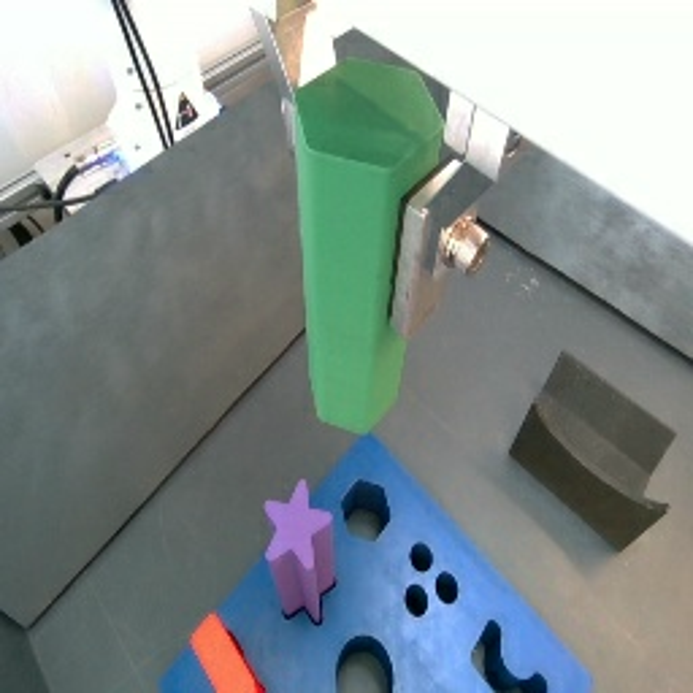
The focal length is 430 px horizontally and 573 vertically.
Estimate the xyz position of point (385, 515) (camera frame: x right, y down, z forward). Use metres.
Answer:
(0.044, 0.115, 0.392)

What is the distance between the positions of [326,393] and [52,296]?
314mm

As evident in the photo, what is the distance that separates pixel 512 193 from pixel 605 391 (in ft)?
0.821

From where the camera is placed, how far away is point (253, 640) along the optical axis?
323 mm

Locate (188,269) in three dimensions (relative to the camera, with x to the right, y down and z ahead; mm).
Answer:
(-157, -63, 443)

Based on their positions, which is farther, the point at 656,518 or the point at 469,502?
the point at 469,502

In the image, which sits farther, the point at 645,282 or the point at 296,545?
the point at 645,282

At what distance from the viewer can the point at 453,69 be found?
0.261 feet

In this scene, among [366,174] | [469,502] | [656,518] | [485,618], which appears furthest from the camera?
[469,502]

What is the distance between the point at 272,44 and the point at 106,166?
1.985 ft

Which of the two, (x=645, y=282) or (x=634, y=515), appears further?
(x=645, y=282)

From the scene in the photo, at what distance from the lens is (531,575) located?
15.44 inches

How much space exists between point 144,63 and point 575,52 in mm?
547

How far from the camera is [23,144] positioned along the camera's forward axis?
0.680m

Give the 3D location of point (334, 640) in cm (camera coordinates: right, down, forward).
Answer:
(-0.3, 16.7, 32.3)

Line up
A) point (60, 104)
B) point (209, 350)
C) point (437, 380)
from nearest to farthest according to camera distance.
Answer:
point (209, 350)
point (437, 380)
point (60, 104)

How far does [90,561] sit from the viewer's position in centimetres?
39.9

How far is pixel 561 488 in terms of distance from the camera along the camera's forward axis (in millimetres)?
417

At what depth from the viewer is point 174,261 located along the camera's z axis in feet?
1.430

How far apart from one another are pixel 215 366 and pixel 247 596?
0.193m

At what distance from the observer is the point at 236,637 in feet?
1.064

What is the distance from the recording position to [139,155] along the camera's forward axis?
54.8cm

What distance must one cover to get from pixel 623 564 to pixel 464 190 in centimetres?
41.4
